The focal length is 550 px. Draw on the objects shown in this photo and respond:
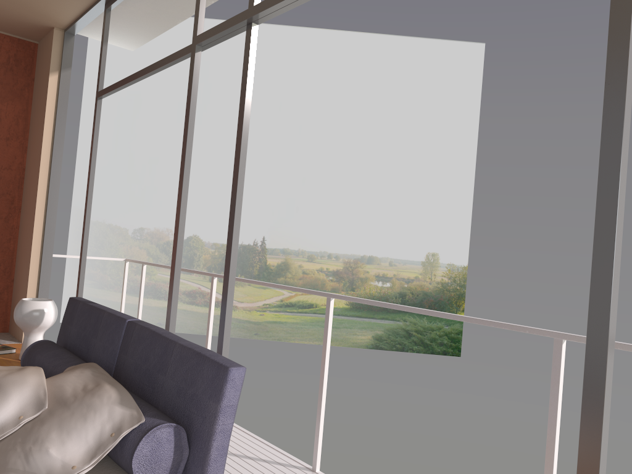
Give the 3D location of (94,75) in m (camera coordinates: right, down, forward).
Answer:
(-8.93, -6.50, 22.03)

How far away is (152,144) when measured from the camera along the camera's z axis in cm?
2197

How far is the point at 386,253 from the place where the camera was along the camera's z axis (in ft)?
71.9

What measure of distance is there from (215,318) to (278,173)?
6303 millimetres

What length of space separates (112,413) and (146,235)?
69.1ft

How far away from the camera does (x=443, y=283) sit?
21899mm

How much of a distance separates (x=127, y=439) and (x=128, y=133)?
2199 centimetres

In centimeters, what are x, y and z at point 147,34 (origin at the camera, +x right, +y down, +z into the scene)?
(-154, -185, 501)

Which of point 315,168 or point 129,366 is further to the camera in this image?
point 315,168

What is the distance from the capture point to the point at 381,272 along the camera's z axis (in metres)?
21.9

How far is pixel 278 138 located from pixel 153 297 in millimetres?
8092

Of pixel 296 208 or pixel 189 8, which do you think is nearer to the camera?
pixel 189 8

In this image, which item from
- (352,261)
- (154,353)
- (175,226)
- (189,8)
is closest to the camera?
(154,353)

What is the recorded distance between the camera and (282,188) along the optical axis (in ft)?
72.0

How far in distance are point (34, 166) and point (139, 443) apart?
14.1 feet

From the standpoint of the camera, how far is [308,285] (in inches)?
860

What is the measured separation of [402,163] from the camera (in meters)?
22.0

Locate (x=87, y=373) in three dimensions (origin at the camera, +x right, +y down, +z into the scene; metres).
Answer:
(-0.84, 0.50, 2.02)

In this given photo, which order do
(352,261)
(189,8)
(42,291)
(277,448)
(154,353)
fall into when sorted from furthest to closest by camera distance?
(352,261)
(42,291)
(189,8)
(277,448)
(154,353)

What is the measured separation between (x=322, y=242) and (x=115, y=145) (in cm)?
915

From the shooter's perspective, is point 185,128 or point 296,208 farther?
point 296,208

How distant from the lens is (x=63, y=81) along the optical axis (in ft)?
16.6

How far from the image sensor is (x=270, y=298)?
21.8m
